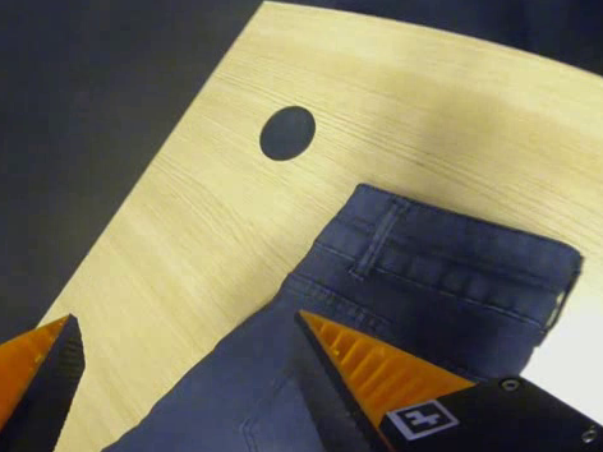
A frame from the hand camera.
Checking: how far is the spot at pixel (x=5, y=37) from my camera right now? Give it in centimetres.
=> 20.0 cm
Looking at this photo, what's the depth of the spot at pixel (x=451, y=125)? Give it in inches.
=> 11.0 in
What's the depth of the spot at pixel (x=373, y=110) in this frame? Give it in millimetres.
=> 316 mm
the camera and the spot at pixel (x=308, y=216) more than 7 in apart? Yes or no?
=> yes
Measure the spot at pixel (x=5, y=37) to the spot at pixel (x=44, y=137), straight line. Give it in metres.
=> 0.104 m
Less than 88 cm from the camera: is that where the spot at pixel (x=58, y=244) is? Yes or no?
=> yes
